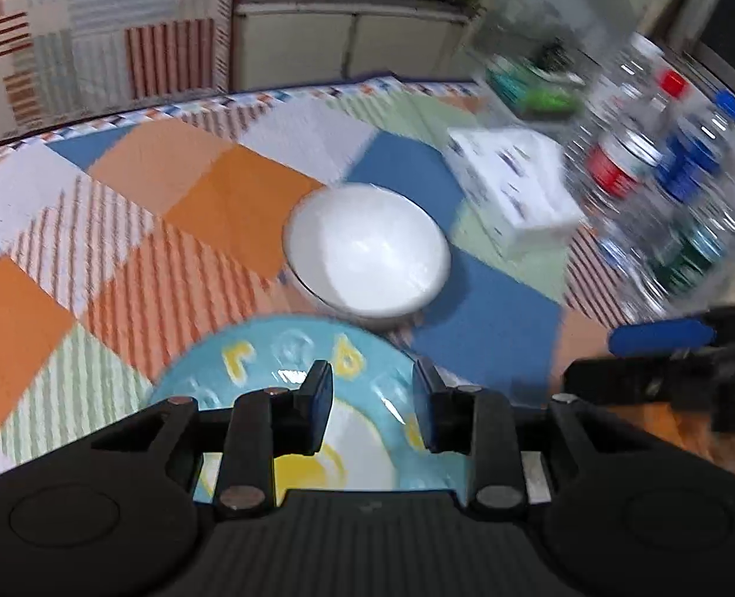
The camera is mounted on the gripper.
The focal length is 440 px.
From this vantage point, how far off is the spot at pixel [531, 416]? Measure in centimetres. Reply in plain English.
Looks like 9.6 centimeters.
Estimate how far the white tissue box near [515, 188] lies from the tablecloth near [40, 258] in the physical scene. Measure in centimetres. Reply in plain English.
They're about 44.7 centimeters apart.
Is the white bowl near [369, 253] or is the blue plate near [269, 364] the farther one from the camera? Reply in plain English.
Looks like the white bowl.
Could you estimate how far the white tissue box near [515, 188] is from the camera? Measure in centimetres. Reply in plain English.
Around 38.5 centimeters.
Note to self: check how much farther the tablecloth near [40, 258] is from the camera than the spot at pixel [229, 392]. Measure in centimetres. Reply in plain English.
4.4 centimeters behind.
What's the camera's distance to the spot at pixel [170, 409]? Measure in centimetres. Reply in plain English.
About 9.0 centimeters from the camera.
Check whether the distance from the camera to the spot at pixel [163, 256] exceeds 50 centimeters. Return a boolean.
False
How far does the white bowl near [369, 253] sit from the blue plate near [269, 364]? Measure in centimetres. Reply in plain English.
Looks like 13.2 centimeters.
